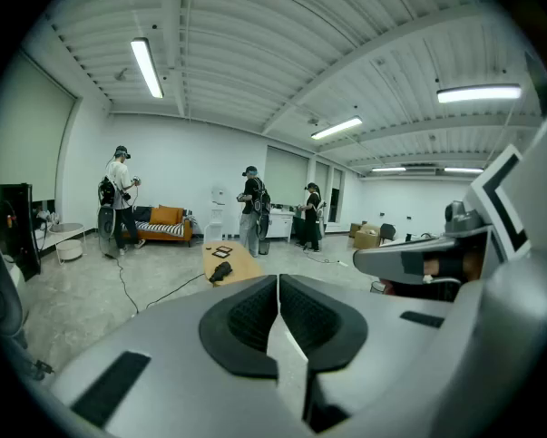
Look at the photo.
Is the gap between the camera and the desk at pixel (243, 264) smaller than 2 m? (yes/no)
Answer:
yes
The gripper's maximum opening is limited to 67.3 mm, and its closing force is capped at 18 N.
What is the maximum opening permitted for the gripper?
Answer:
The maximum permitted gripper opening is 67.3 mm.
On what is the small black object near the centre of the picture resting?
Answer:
On a light wooden table
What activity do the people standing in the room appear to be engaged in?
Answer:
Operating handheld devices while wearing headgear
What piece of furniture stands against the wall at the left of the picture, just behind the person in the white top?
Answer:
A sofa
Please tell me the depth of the spot at pixel (222, 273) as seen from the camera. (Unit: metres) Tell me briefly.
Answer:
Roughly 0.96 m from the viewpoint.
